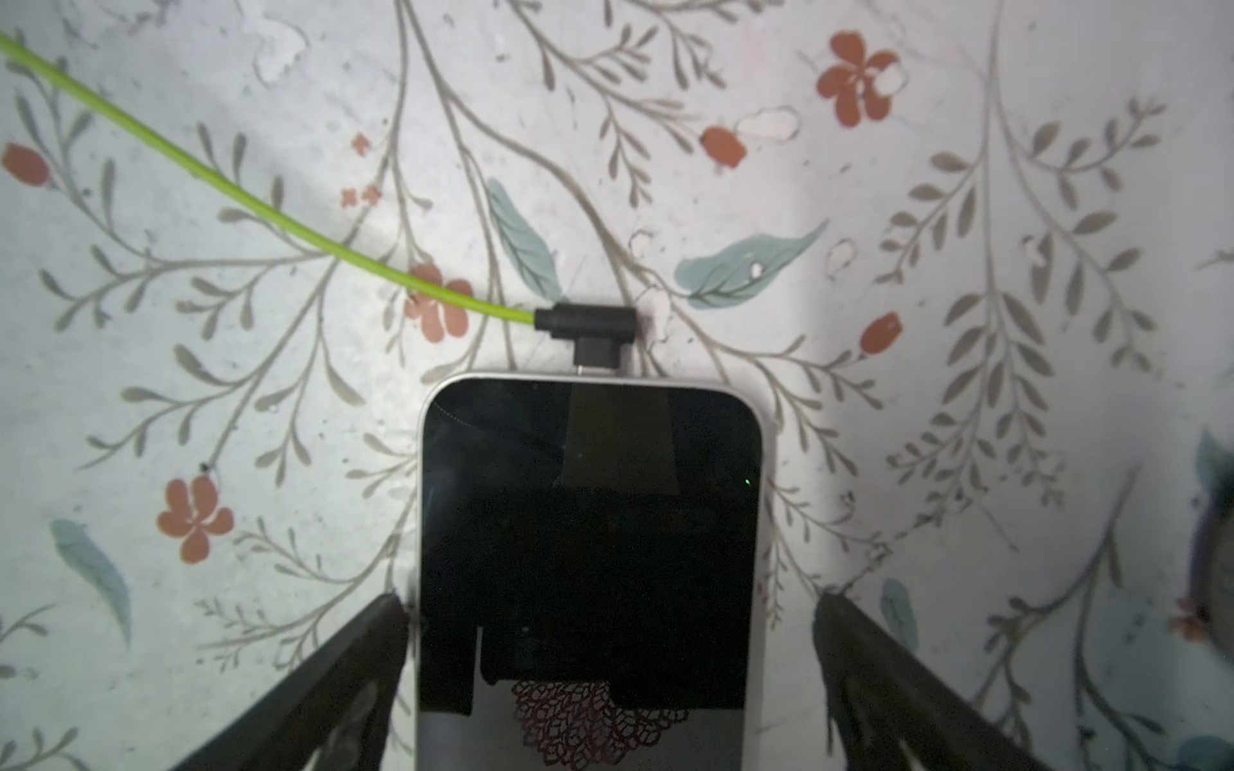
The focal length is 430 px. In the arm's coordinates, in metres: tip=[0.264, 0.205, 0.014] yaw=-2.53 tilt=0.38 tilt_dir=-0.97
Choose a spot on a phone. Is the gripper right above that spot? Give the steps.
Phone: at (589, 568)
Going straight down, the gripper lands at: (615, 619)
Offset right in the image ≈ -0.006 m
Offset up in the image ≈ 0.012 m
Image right, in the arm's axes = (cos(yaw), sin(yaw)) = (cos(-2.53), sin(-2.53)) = (-0.819, -0.574)
Image up, in the arm's axes = (-sin(yaw), cos(yaw)) = (0.574, -0.819)
Move = offset right · image right + offset up · image up = -0.006 · (-0.819, -0.574) + 0.012 · (0.574, -0.819) = (0.012, -0.006) m
New position = tip + move = (0.264, 0.205) + (0.012, -0.006) = (0.276, 0.199) m
Length of the move = √(0.012² + (-0.006)²) = 0.013 m
Lined up (within 0.02 m)? 0.013 < 0.02, so yes
